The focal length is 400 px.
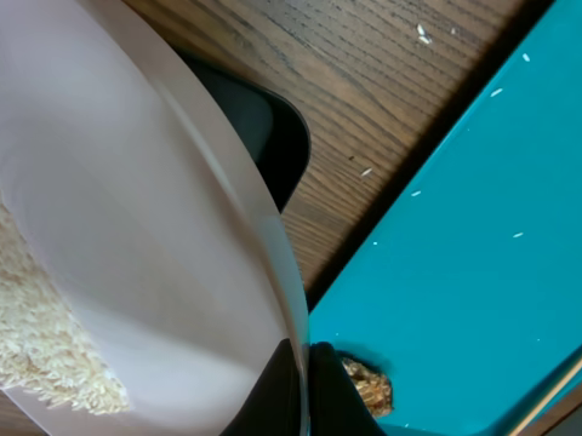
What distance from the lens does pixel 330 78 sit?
19.8 centimetres

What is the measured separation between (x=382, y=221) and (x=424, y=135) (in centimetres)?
5.7

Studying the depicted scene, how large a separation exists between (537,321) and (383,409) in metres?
0.153

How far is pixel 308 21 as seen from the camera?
0.183 m

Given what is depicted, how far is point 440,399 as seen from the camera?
0.360 meters

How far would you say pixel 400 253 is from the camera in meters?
0.261

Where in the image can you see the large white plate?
(98, 207)

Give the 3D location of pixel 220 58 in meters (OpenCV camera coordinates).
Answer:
(-0.033, -0.075, 0.186)

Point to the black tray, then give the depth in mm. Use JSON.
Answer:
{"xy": [278, 133], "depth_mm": 206}

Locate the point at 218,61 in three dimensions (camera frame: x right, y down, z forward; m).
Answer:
(-0.034, -0.074, 0.186)

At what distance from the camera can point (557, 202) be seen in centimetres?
26.3

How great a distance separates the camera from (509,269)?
0.945ft

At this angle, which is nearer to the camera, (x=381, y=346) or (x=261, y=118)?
(x=261, y=118)

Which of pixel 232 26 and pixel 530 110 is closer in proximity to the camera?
pixel 232 26

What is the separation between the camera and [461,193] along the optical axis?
245 millimetres

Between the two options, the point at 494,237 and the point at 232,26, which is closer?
the point at 232,26

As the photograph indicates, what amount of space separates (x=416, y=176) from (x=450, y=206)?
0.038 meters

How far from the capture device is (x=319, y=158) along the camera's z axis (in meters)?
0.220

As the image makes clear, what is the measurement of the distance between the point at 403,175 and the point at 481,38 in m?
0.083
